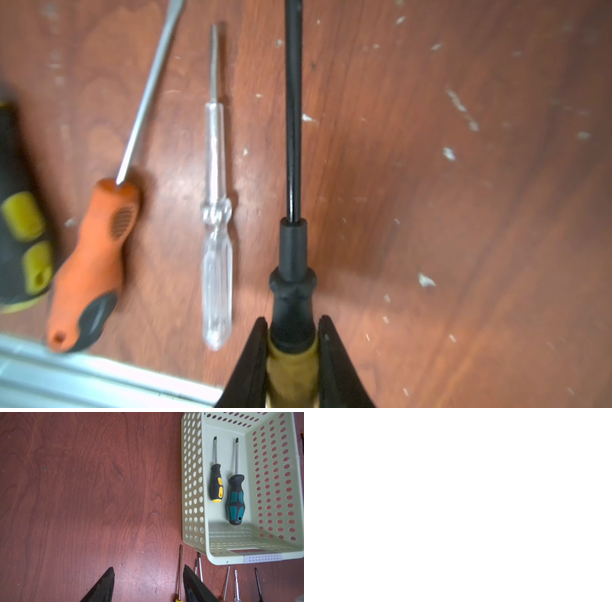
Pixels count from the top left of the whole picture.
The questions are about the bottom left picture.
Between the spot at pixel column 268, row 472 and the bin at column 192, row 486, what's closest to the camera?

The bin at column 192, row 486.

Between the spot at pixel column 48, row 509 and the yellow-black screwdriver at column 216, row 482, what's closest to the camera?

The spot at pixel column 48, row 509.

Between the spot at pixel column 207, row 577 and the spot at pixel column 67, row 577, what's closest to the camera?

The spot at pixel column 67, row 577.

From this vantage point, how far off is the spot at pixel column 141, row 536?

8.3 inches.

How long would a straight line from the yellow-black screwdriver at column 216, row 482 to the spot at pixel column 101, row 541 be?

10.3 inches.

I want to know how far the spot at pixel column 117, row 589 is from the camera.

7.7 inches.

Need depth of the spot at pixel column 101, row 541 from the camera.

7.7 inches.

